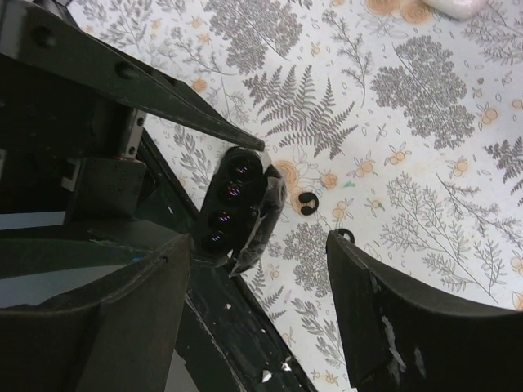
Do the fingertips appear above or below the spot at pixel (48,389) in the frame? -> Above.
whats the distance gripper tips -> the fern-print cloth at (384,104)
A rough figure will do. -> 282 millimetres.
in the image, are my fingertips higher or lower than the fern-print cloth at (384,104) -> Lower.
